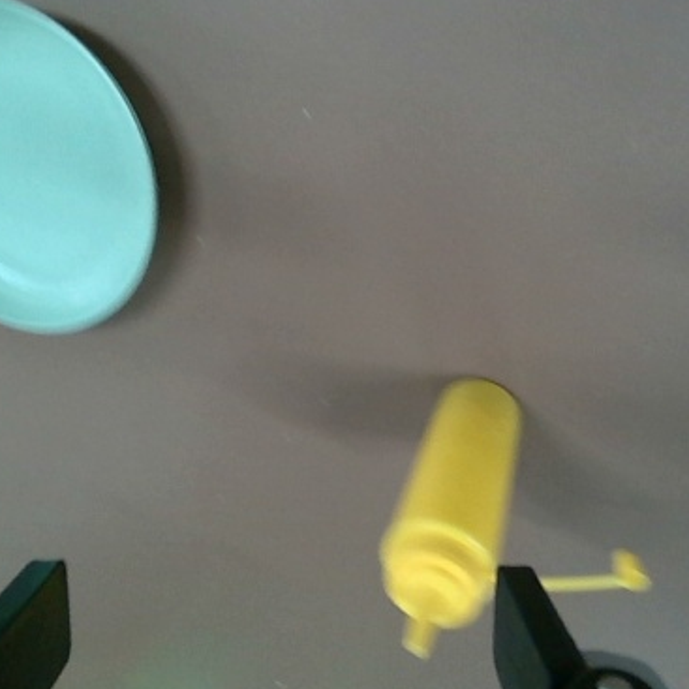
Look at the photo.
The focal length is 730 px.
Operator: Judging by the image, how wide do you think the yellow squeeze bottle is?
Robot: 0.048 meters
